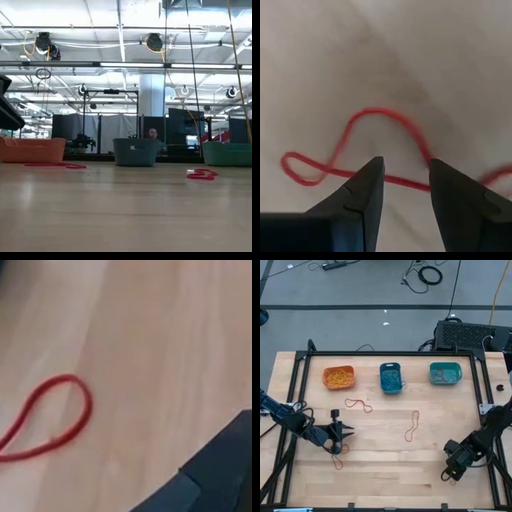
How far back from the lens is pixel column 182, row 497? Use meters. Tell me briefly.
Close to 0.067 meters.

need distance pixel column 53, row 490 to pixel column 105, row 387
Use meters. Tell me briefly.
Close to 0.049 meters.

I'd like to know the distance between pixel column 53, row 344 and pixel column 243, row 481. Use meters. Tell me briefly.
It's about 0.198 meters.

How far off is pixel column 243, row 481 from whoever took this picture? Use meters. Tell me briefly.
Pixel column 243, row 481 sits about 0.070 meters away.

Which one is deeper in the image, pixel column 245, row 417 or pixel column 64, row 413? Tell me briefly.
Pixel column 64, row 413, it's more distant.

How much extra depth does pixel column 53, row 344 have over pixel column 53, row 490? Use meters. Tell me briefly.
My estimate is 0.051 meters.

